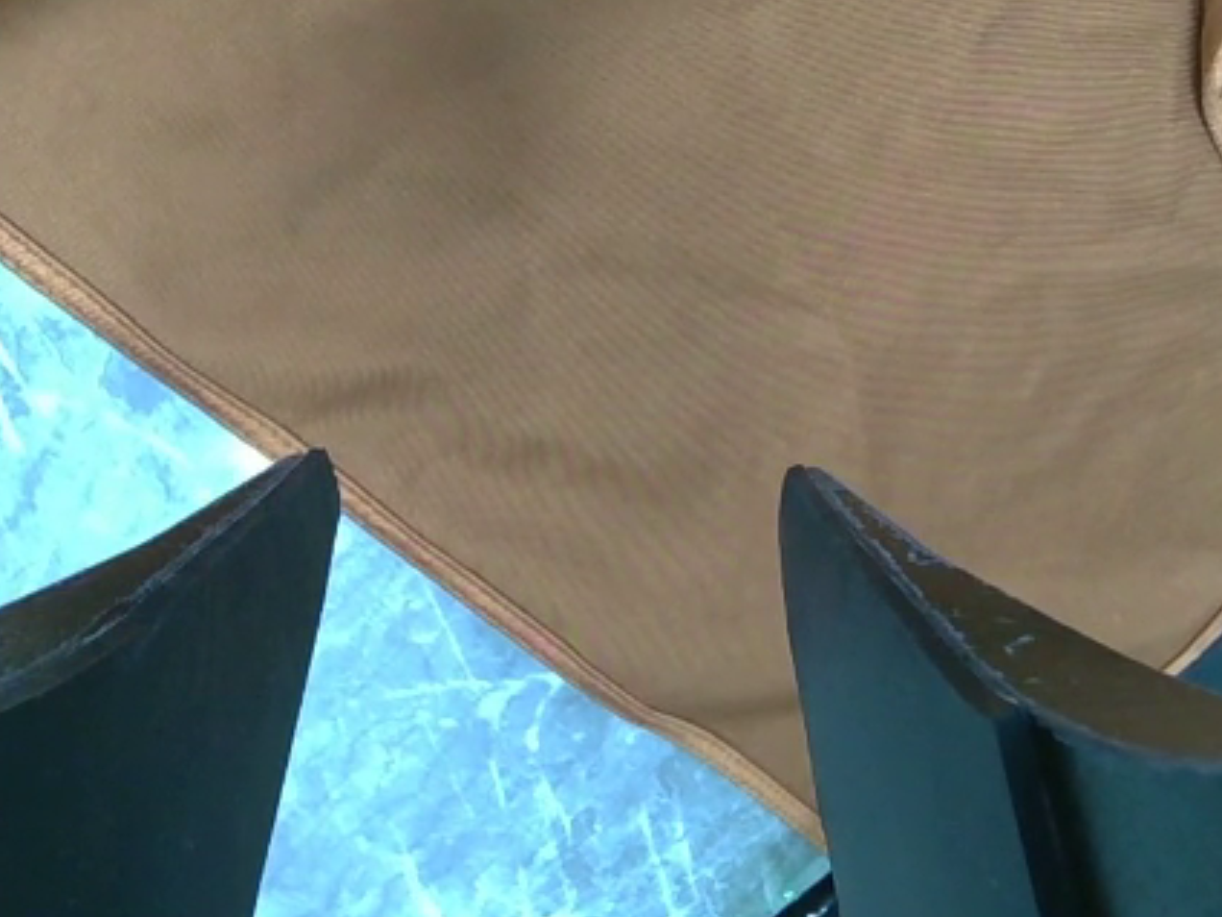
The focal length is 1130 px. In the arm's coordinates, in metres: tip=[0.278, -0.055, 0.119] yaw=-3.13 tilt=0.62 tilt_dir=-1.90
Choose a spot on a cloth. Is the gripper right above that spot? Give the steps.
Cloth: pixel (592, 96)
Going straight down, the gripper lands at: (464, 288)
Gap right in the picture ≈ 0.028 m
Gap up in the picture ≈ 0.042 m
Picture right, in the arm's axes = (cos(yaw), sin(yaw)) = (cos(-3.13), sin(-3.13)) = (-1.000, -0.012)
Picture up, in the arm's axes = (-sin(yaw), cos(yaw)) = (0.012, -1.000)
Move = gap right × picture right + gap up × picture up = 0.028 × (-1.000, -0.012) + 0.042 × (0.012, -1.000) = (-0.027, -0.042) m
New position = tip + move = (0.278, -0.055) + (-0.027, -0.042) = (0.251, -0.097) m
Distance to move = √((-0.027)² + (-0.042)²) = 0.050 m
Lined up (within 0.02 m)? 0.050 ≥ 0.02, so no
